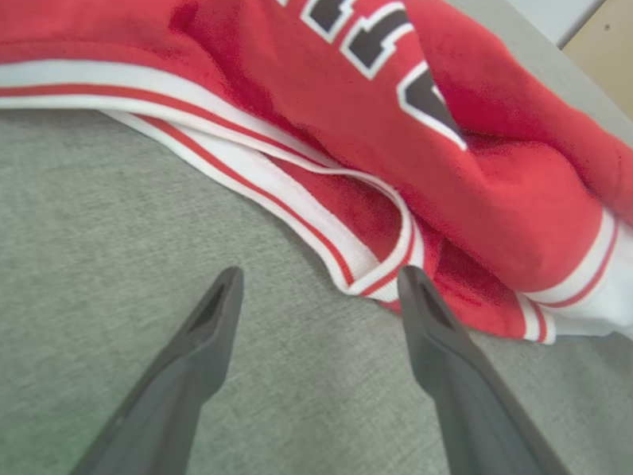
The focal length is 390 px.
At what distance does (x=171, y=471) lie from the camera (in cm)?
6.2

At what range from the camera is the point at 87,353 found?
0.098m

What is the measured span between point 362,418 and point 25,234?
0.115 metres

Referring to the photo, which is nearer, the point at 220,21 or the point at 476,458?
the point at 476,458

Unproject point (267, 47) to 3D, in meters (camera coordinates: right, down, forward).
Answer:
(-0.016, -0.062, 0.129)

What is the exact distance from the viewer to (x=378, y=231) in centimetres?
15.1

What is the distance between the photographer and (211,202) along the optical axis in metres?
0.140

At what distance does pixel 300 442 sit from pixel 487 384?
0.061 metres

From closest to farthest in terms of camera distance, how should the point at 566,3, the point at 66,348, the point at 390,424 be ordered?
the point at 66,348 → the point at 390,424 → the point at 566,3

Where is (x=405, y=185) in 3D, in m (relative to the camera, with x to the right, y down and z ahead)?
(0.031, -0.017, 0.133)

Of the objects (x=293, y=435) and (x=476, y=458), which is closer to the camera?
(x=476, y=458)

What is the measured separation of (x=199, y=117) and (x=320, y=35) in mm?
52

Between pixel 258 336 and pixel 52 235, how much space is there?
0.223 ft

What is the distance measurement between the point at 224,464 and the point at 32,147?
0.116m

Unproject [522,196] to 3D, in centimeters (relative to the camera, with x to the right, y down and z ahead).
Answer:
(6.5, -1.3, 12.1)

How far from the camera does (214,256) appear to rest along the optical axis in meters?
0.128

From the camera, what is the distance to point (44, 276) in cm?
10.4

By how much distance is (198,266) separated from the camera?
0.406 feet

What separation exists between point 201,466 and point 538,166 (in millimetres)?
136

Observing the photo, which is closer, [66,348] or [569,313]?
[66,348]

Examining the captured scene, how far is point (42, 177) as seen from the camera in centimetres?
12.1

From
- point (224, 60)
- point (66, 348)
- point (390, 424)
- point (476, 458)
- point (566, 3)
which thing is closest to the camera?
point (476, 458)

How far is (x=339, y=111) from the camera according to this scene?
128 mm
